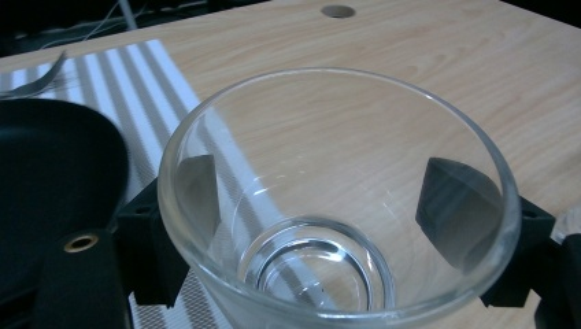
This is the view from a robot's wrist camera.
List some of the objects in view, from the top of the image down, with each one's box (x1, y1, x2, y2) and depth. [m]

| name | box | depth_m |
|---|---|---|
| striped placemat | [0, 40, 232, 329] | 0.291 |
| metal fork | [0, 51, 67, 100] | 0.280 |
| black plate | [0, 99, 129, 326] | 0.207 |

